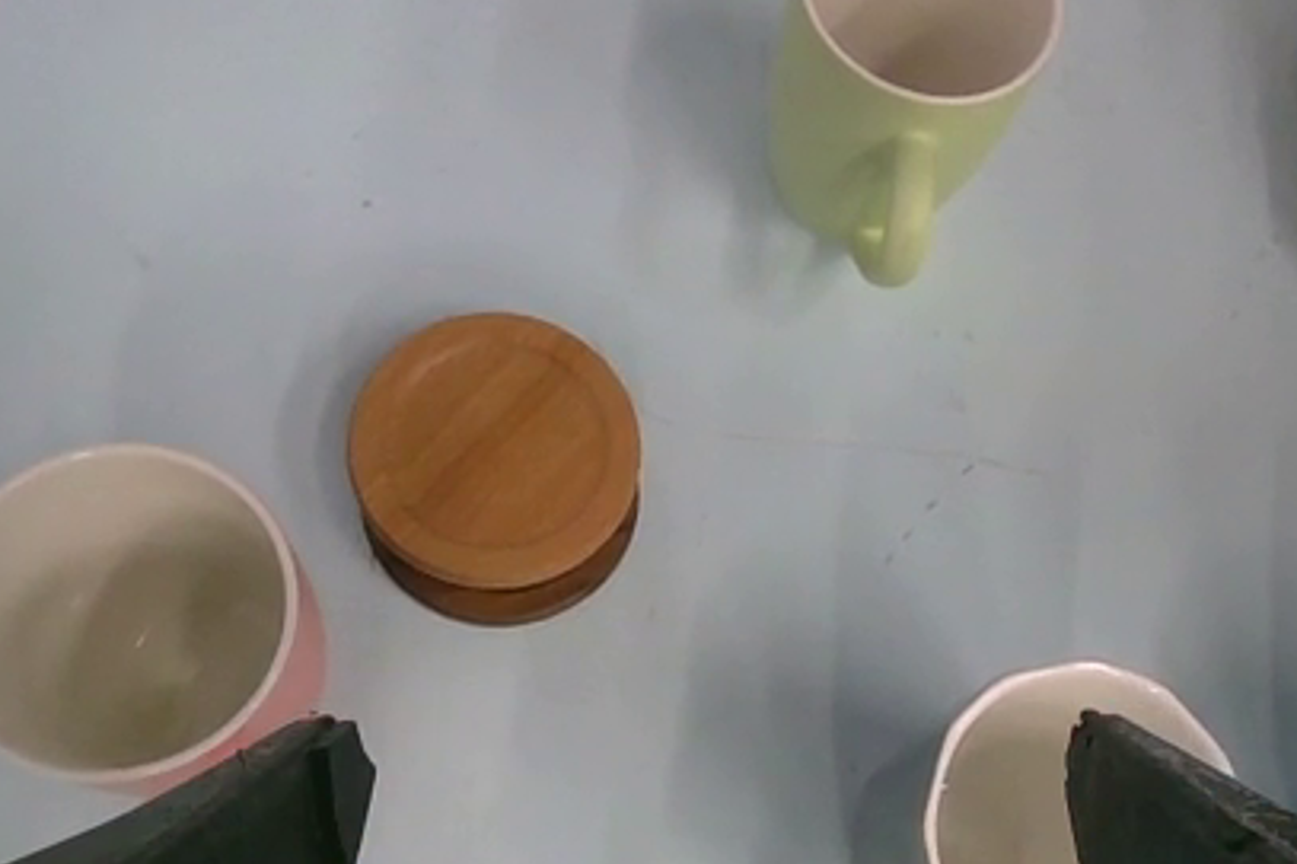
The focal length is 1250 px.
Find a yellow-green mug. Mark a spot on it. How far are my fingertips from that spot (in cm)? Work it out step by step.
Where the fingertips would meet: pixel (702, 753), depth ≈ 14.9 cm
Yellow-green mug: pixel (922, 14), depth ≈ 40.8 cm
Forward = object depth - fingertip depth = 40.8 - 14.9 = 25.9 cm
Right of the fingertips ≈ 6.9 cm
Down from the fingertips ≈ -21.2 cm
Total distance = √(forward² + right² + down²) = √(25.9² + 6.9² + (-21.2)²) = 34.2 cm
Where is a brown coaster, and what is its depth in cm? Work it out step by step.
Pixel: (492, 438)
Opposite edges: (493, 314), (493, 620)
Apparent size = 620 - 314 = 306 px
Actual size ≈ 9.7 cm
Depth = focal length × actual size / apparent size = 1250 × 9.7 / 306 = 39.6 cm
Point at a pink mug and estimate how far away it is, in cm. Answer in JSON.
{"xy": [122, 610], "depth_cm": 35.7}
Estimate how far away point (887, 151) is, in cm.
37.8
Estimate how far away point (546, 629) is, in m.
0.41
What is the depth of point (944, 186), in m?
0.40
